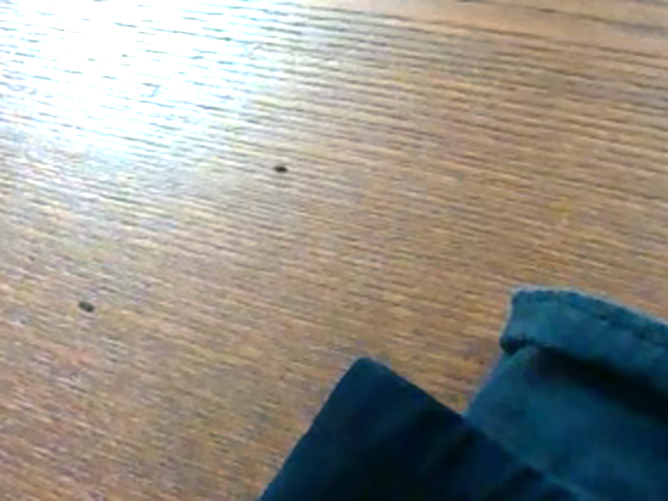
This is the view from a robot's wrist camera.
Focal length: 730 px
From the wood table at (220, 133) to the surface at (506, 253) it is seven centimetres.
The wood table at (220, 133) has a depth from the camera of seventeen centimetres.
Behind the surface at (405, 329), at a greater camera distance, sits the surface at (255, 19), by four centimetres.
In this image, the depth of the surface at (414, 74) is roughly seventeen centimetres.
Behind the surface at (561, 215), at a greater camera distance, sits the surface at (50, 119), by three centimetres.
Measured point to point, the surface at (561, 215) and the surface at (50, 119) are thirteen centimetres apart.
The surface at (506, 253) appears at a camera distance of fifteen centimetres.
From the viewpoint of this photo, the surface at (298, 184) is seventeen centimetres away.
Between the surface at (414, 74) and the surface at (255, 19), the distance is five centimetres.
